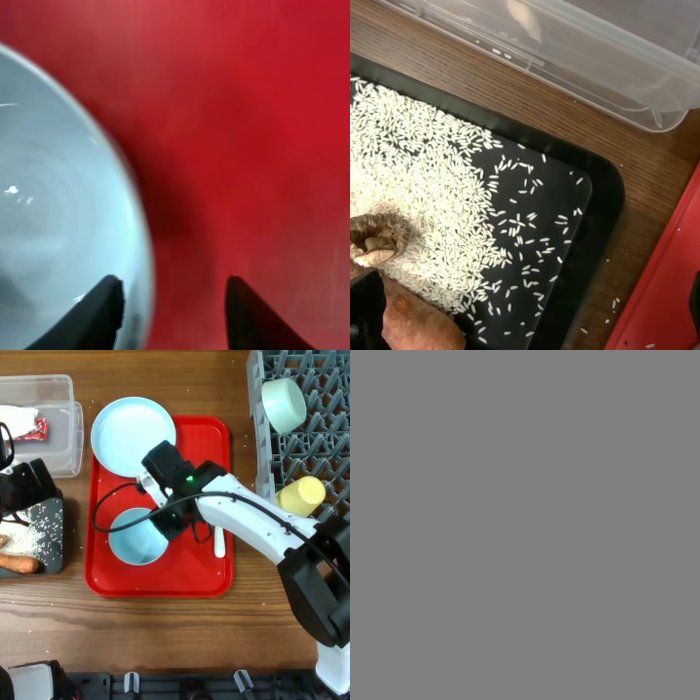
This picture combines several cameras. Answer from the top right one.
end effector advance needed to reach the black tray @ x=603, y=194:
134 mm
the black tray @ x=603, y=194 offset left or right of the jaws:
right 47 mm
